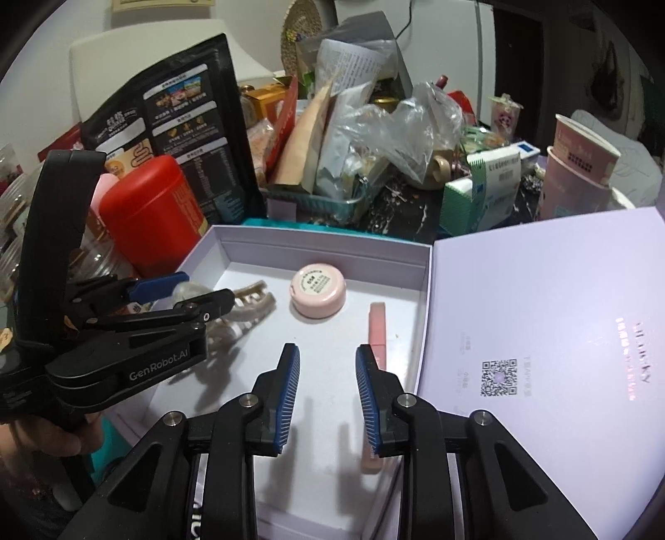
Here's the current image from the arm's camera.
Query: Range to the surface at <109, 242> in inches?
Result: approx. 7.2in
Query: Range to the surface at <163, 339> in inches?
Result: approx. 3.8in
Query: Range to the surface at <190, 233> in inches?
Result: approx. 9.1in
